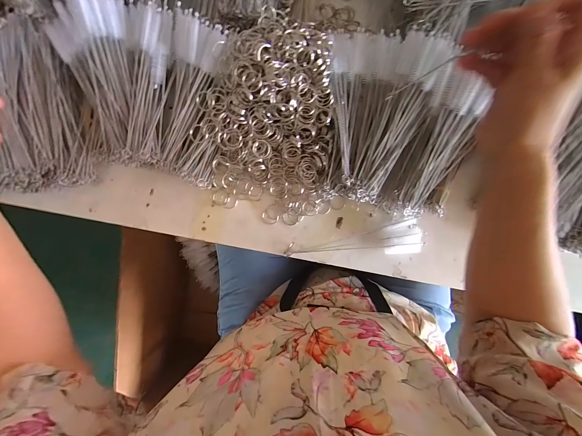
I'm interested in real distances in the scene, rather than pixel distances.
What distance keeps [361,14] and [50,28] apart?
1.438 feet

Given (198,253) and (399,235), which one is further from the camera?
(198,253)

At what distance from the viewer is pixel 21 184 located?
0.342 m

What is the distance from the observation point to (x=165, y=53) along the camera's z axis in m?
0.333

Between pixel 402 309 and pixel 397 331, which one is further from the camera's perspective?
pixel 402 309

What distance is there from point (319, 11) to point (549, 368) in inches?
20.46

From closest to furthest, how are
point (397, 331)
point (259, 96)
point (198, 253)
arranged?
1. point (397, 331)
2. point (259, 96)
3. point (198, 253)

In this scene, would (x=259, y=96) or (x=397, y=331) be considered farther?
(x=259, y=96)

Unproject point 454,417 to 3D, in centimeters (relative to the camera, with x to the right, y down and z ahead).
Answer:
(11.5, 14.0, 17.4)

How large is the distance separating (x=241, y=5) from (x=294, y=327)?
415mm

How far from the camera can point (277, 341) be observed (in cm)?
24.9

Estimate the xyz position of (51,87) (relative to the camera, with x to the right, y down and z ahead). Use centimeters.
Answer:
(-33.3, -18.2, 34.5)

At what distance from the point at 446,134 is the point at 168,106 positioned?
1.240 ft

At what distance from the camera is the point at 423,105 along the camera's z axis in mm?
324

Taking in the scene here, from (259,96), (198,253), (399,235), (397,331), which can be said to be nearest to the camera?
(397,331)

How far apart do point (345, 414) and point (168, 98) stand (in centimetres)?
40.8

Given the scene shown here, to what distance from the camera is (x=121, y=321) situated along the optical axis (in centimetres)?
65.1

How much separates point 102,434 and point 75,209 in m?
0.301

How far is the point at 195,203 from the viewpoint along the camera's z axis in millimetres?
382

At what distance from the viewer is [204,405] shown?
0.666 feet

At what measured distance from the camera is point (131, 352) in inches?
26.77

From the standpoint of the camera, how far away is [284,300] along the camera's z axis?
1.211ft

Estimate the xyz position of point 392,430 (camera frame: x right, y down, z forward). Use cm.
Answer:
(6.8, 14.4, 16.7)
